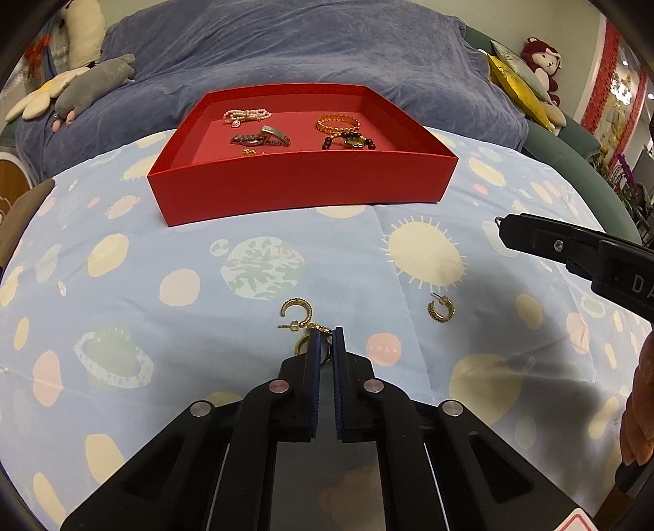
1. What depth would a depth sensor at the camera report for the point at (378, 135)?
29.4 centimetres.
2. What depth would a depth sensor at the camera report for the blue spotted cloth at (123, 286)?
13.4 centimetres.
3. What depth would a depth sensor at the camera report for the red tray at (303, 184)?
17.4 centimetres.
4. What depth would a depth sensor at the camera report for the point at (363, 104)?
32.7 centimetres.
